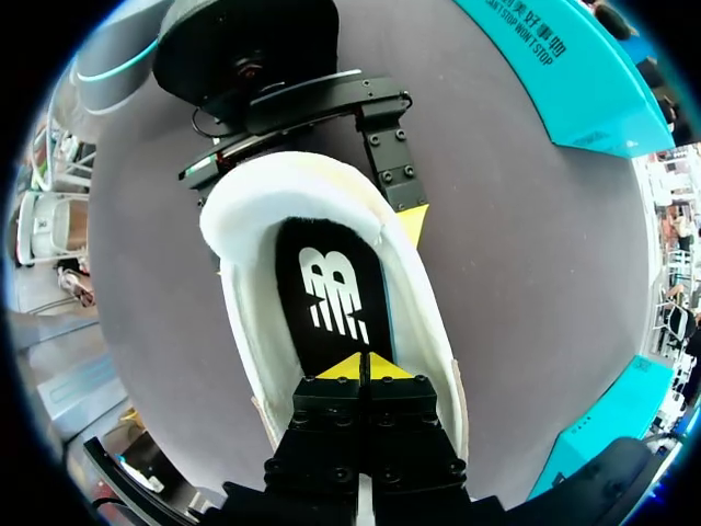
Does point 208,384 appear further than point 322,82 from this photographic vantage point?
Yes

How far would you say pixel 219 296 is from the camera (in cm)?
16.2

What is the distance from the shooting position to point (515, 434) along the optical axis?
0.184m

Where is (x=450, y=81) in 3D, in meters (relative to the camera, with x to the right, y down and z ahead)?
(0.081, -0.180, 0.155)

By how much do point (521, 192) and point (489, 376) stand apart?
0.559ft

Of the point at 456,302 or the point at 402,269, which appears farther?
the point at 456,302

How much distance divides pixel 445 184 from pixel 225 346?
0.740 feet

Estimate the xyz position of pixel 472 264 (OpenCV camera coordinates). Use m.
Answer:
(0.083, -0.004, 0.167)

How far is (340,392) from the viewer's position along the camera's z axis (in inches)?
2.97

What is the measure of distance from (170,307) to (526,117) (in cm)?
40.8

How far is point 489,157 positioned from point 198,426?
16.36 inches

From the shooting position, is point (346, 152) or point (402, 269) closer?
point (402, 269)

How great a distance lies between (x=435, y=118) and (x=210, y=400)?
33.9 cm

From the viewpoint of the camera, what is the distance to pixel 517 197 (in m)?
0.165

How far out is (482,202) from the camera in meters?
0.164

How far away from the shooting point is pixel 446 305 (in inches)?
6.63

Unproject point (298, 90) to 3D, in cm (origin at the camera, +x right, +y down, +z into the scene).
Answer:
(-3.2, -8.5, 8.2)

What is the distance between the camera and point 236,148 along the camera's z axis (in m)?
0.097

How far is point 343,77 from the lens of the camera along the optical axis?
8.2 centimetres

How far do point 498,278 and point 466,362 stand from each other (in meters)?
0.075

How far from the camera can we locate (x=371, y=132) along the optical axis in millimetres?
101
